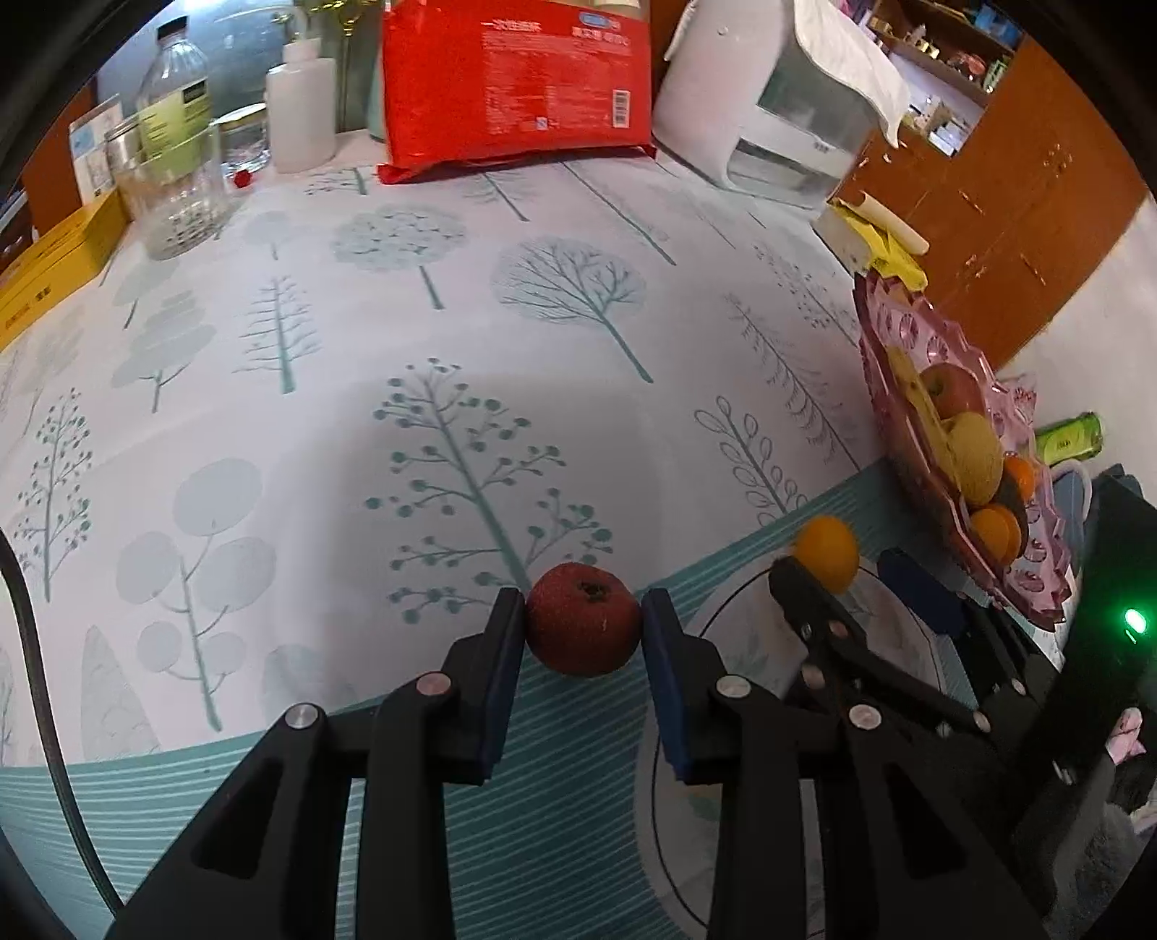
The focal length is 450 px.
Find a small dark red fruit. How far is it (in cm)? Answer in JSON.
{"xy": [582, 621], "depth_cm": 11.0}
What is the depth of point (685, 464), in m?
0.20
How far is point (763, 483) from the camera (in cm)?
20.3
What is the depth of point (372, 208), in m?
0.24
